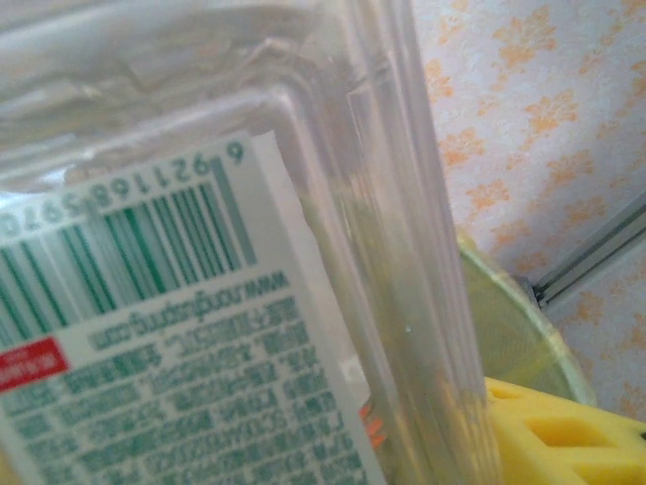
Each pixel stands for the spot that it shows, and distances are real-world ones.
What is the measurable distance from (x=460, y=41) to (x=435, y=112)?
0.07m

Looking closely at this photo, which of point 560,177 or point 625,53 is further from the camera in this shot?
point 560,177

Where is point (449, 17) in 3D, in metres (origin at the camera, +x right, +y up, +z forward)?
(0.103, 0.187, 0.330)

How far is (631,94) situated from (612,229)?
0.21 metres

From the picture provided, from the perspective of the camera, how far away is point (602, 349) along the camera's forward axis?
565mm

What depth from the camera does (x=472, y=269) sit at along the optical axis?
0.845 feet

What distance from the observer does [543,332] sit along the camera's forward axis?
9.20 inches

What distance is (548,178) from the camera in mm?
478

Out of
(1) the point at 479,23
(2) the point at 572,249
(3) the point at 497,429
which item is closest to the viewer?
(3) the point at 497,429

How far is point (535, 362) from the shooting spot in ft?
0.78

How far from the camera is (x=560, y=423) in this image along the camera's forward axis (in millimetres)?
65

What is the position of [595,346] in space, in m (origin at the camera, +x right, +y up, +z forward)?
(0.396, -0.158, 0.577)

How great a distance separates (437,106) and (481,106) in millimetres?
45

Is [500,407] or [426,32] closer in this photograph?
[500,407]

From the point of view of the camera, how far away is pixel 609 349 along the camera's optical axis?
554mm

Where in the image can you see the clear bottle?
(202, 153)

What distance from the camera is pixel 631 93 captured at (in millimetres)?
388
